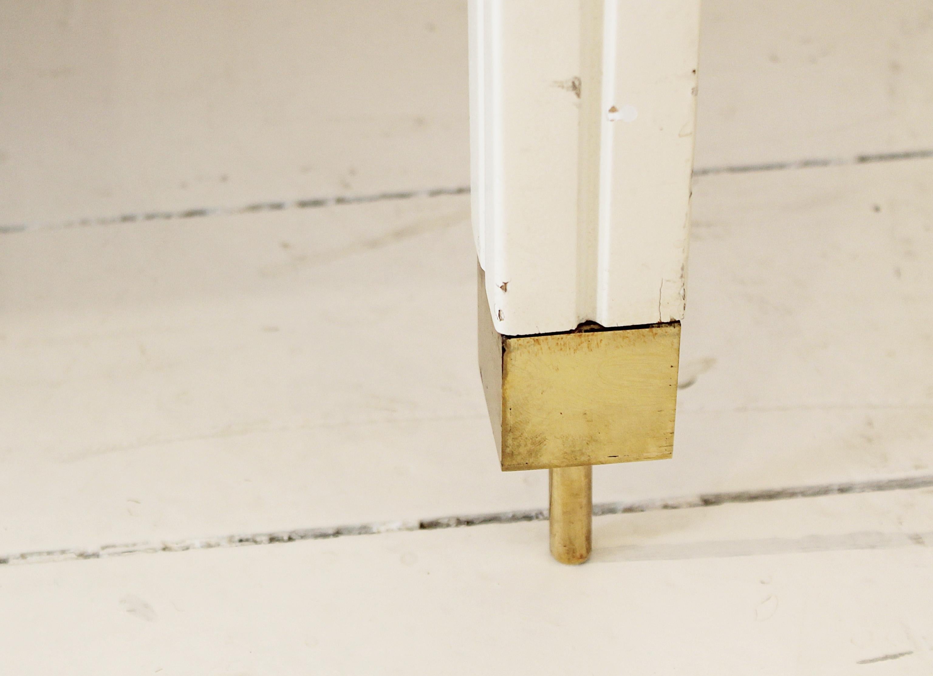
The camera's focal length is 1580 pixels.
**Report the longest visible dimension of the brass dowel.**
In real life, the brass dowel is about 2.5 centimeters long.

**Determine the physical width of the brass dowel.**
Measured across, the brass dowel comes to 1.1 centimeters.

**please estimate depth for the brass dowel**
From the viewpoint of this photo, the brass dowel is 40.7 centimeters away.

